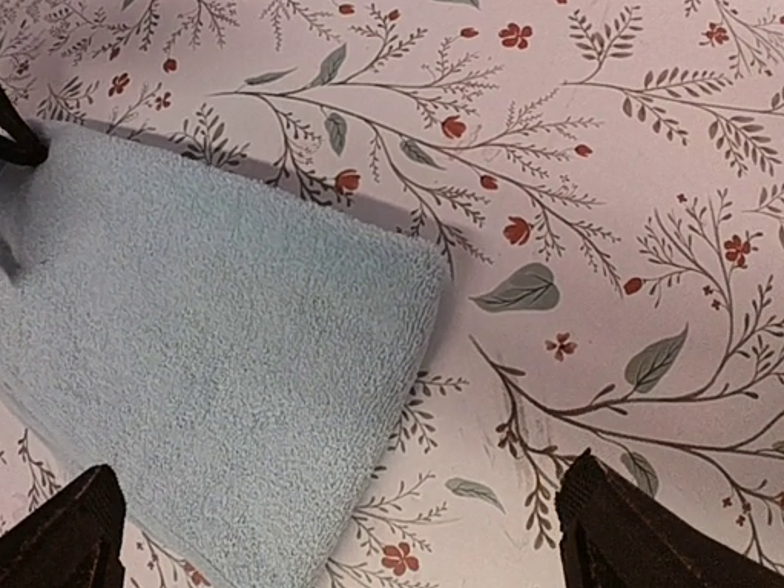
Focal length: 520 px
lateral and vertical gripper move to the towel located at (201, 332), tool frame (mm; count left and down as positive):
(58, 45)
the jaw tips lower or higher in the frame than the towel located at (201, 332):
lower
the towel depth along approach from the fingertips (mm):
116
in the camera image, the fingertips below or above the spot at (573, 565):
above
